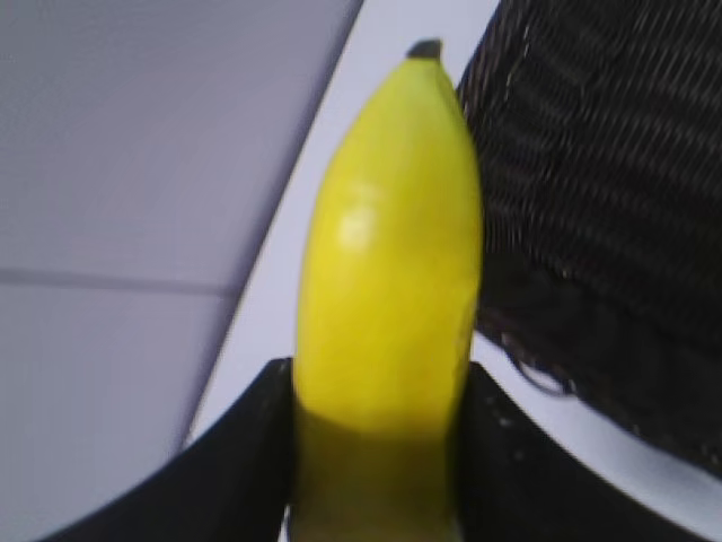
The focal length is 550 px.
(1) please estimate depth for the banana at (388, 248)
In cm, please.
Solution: The camera is 8.4 cm from the banana at (388, 248).
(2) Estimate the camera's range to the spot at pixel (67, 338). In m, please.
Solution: I'd estimate 0.401 m.
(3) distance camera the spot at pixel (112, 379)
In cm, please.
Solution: It's about 43.5 cm away.
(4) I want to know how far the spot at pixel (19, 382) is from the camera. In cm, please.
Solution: Approximately 38.9 cm.
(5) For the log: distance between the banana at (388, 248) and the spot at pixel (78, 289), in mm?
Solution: Around 370 mm, point to point.
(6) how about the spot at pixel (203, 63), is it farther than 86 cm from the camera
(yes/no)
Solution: no
